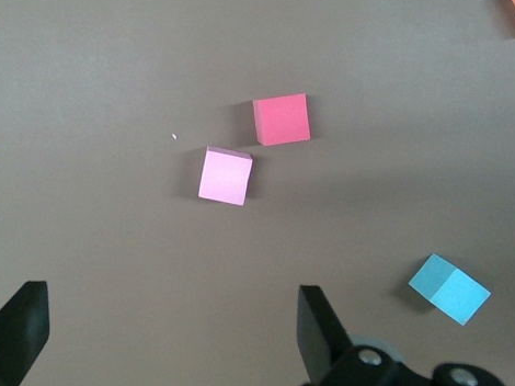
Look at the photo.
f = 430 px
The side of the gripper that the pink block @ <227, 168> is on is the right.
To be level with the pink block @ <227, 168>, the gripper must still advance 15.4 inches.
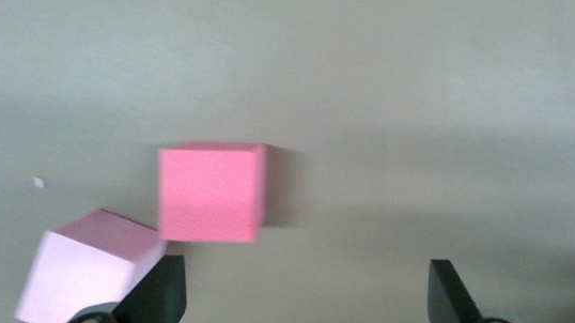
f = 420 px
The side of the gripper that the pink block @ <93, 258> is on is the left.
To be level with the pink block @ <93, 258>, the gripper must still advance 4.0 inches.
